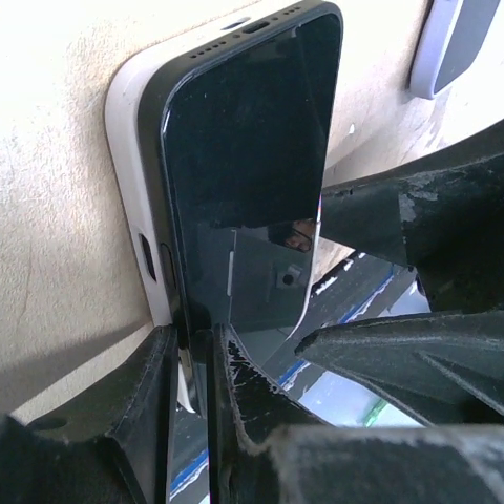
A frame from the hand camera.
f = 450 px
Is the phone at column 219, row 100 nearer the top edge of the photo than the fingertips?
Yes.

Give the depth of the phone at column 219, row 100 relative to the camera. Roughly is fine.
It's about 104mm away.

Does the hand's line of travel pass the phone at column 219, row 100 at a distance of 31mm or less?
no

